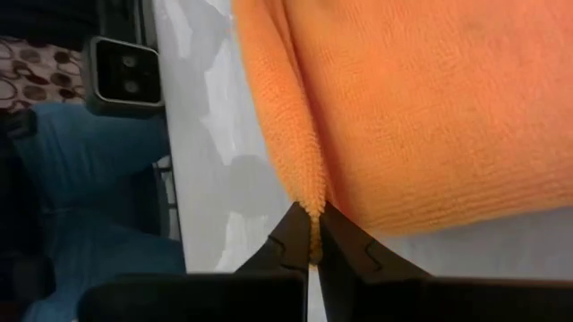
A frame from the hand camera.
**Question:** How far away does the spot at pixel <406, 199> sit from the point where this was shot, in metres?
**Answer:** 0.103 m

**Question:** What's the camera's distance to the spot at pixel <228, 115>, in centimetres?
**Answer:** 16.2 cm

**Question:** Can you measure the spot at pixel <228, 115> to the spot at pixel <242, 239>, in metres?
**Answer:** 0.069 m

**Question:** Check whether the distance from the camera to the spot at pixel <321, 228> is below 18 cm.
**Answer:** Yep

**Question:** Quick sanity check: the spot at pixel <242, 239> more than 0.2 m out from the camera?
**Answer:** Nope

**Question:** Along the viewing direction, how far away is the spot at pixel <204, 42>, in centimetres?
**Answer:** 17.2 cm

